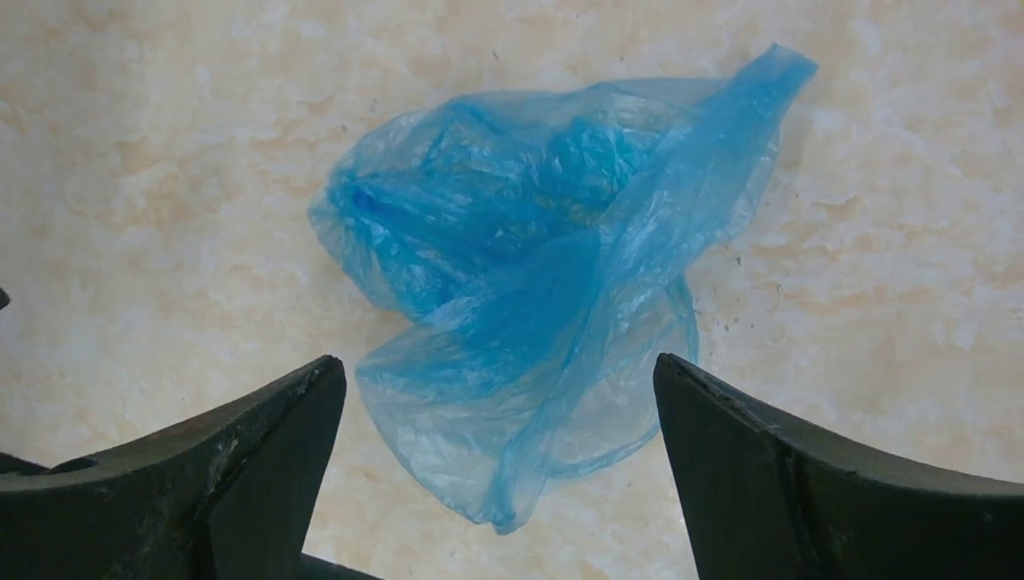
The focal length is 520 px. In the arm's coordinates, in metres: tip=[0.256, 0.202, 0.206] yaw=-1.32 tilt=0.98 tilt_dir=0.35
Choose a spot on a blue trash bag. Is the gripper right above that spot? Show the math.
Blue trash bag: at (517, 214)
Where the gripper would land: (540, 357)
Error right in the image ~ -0.014 m
Error up in the image ~ 0.082 m
Image right, in the arm's axes = (cos(yaw), sin(yaw)) = (cos(-1.32), sin(-1.32)) = (0.248, -0.969)
Image up, in the arm's axes = (-sin(yaw), cos(yaw)) = (0.969, 0.248)
Move = error right * image right + error up * image up = -0.014 * (0.248, -0.969) + 0.082 * (0.969, 0.248) = (0.076, 0.034) m
Goal = tip + move = (0.256, 0.202) + (0.076, 0.034) = (0.332, 0.236) m
Distance to move = sqrt(0.076**2 + 0.034**2) = 0.083 m
Lined up (within 0.02 m)? 0.083 >= 0.02, so no
